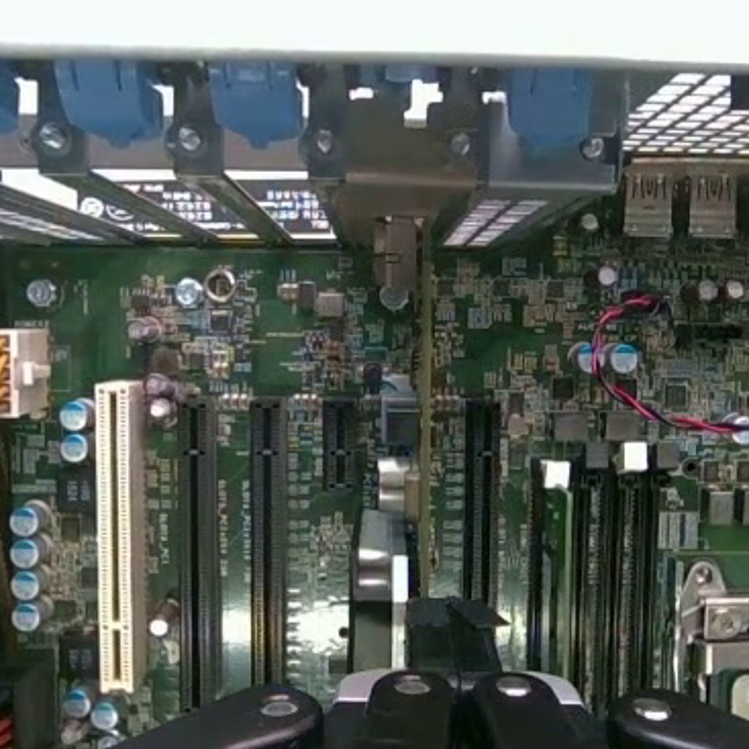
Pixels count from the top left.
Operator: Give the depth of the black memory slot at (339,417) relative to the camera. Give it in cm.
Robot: It's 23.2 centimeters away.
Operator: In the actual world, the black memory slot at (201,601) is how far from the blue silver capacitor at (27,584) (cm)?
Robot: I get 4.8 centimeters.
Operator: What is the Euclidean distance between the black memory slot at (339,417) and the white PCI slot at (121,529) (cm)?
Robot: Best guess: 6.8 centimeters.
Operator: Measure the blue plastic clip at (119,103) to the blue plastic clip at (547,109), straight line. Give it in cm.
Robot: Close to 5.8 centimeters.
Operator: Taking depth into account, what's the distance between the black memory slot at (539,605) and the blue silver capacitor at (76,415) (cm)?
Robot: Somewhere around 14.4 centimeters.
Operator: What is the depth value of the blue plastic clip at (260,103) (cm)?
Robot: Its depth is about 11.0 centimeters.
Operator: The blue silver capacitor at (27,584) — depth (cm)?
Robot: Looks like 22.6 centimeters.
